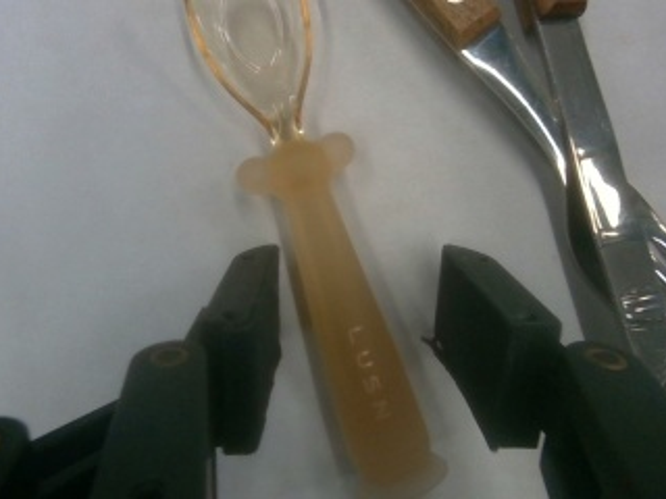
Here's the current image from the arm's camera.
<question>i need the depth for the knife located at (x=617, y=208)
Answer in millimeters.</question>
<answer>108 millimeters</answer>
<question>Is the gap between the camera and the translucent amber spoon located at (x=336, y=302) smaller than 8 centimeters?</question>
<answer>no</answer>
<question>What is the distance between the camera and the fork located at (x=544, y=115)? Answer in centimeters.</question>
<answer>10.9 centimeters</answer>
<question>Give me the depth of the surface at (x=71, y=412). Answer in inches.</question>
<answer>4.2 inches</answer>
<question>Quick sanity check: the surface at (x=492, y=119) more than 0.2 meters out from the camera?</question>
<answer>no</answer>
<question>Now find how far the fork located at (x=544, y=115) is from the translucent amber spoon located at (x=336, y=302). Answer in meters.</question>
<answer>0.067 meters</answer>
